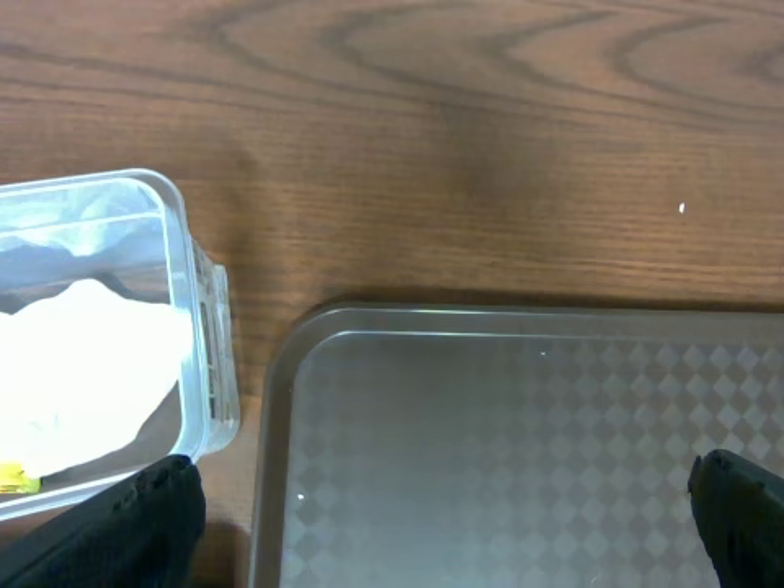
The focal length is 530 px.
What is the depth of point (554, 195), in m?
0.353
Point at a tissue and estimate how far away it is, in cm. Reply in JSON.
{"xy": [74, 360], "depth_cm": 28.5}
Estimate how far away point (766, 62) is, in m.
0.396
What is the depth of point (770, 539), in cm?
7.1
